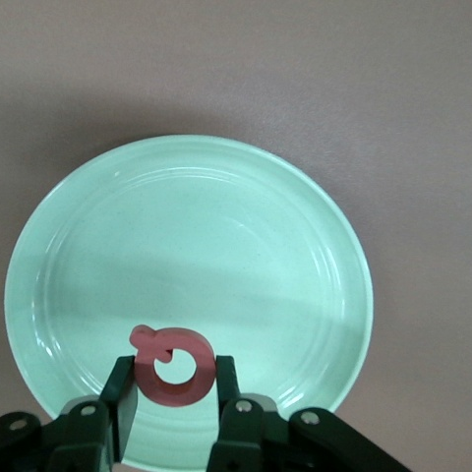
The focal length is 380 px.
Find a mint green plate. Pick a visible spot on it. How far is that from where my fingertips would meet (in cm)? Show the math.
Where the fingertips would meet: pixel (174, 376), depth ≈ 16.4 cm
Mint green plate: pixel (199, 233), depth ≈ 21.3 cm
Forward = object depth - fingertip depth = 21.3 - 16.4 = 4.9 cm
Right of the fingertips ≈ 1.0 cm
Down from the fingertips ≈ -6.2 cm
Total distance = √(forward² + right² + down²) = √(4.9² + 1.0² + (-6.2)²) = 8.0 cm
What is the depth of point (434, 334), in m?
0.232
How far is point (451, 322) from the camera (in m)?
0.230
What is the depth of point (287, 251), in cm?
21.4
